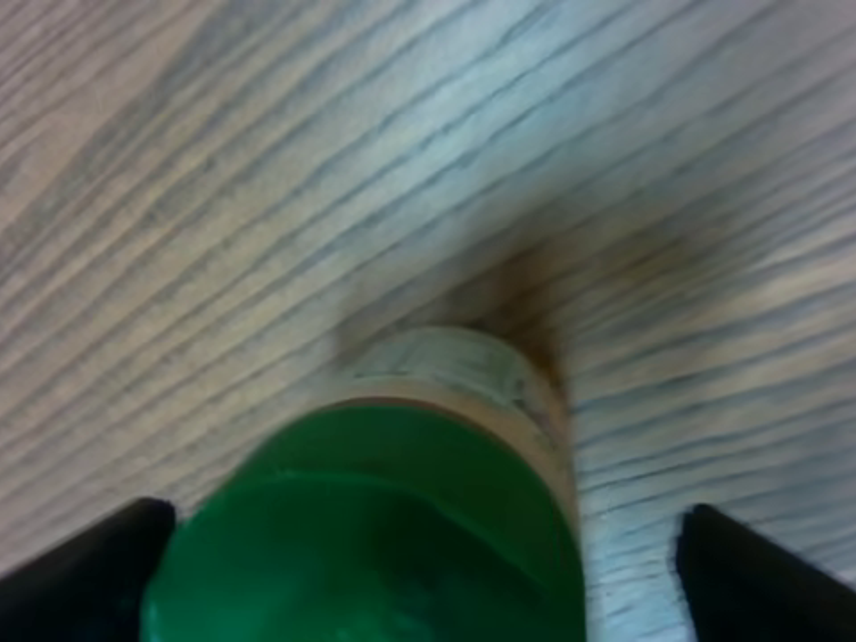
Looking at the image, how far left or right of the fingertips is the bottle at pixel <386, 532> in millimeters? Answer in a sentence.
The off-center distance of the bottle at pixel <386, 532> from the gripper centerline is 5mm to the left.
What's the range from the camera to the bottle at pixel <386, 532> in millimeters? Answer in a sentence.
The z-distance from the camera to the bottle at pixel <386, 532> is 70mm.
